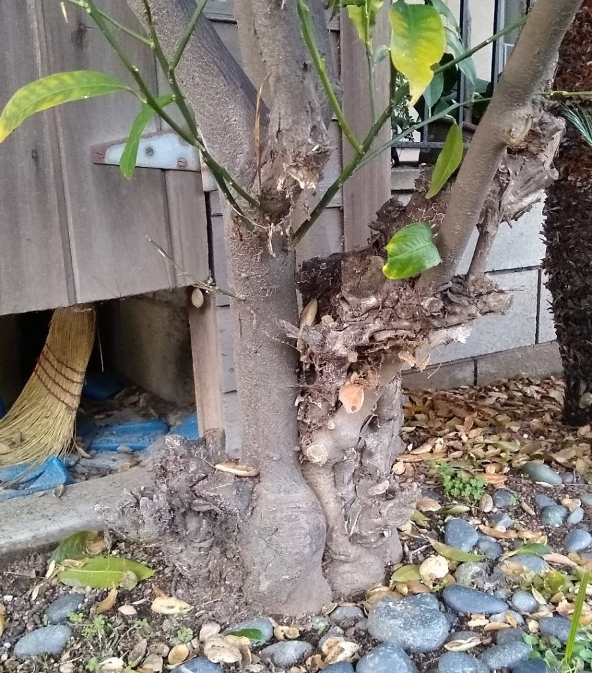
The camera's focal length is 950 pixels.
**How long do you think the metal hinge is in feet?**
0.6

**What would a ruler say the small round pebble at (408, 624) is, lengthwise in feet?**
0.3

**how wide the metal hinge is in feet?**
0.2

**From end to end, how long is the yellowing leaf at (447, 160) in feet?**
0.3

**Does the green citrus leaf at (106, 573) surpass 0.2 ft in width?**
No.

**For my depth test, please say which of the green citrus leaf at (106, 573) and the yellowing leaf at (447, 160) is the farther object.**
green citrus leaf

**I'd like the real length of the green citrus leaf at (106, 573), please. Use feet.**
0.4

